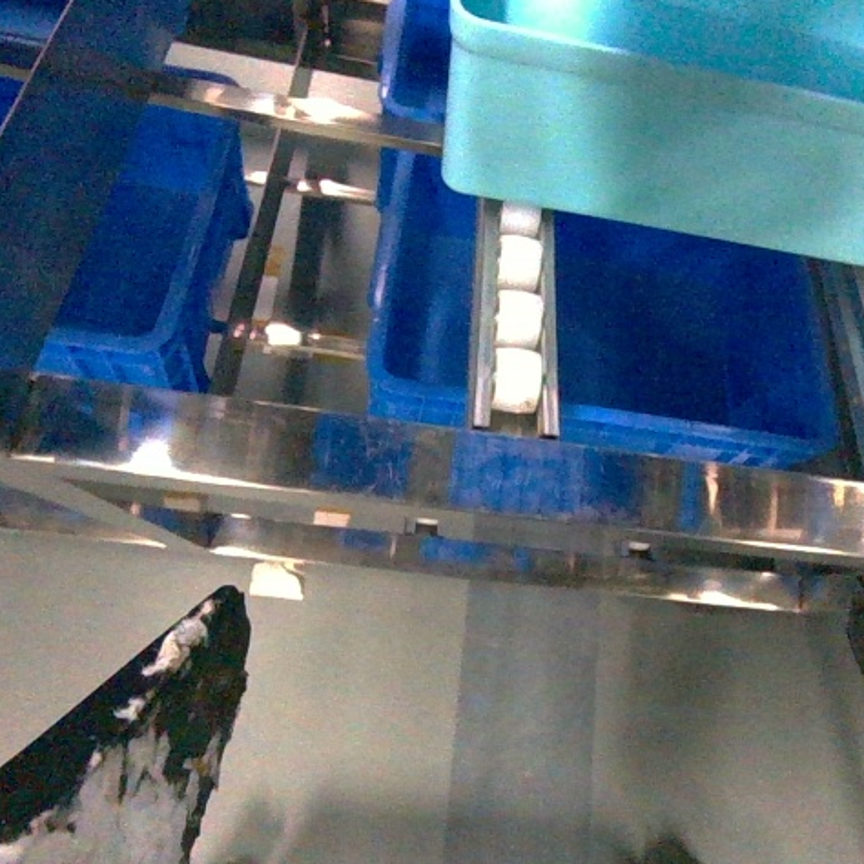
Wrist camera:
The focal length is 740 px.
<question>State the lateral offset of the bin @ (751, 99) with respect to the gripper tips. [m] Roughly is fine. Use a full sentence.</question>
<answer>The lateral move that lines the hand up with the bin @ (751, 99) is 0.10 m right.</answer>
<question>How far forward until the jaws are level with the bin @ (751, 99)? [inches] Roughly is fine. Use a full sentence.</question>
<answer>The axial distance from the jaws to the bin @ (751, 99) is 11 in.</answer>
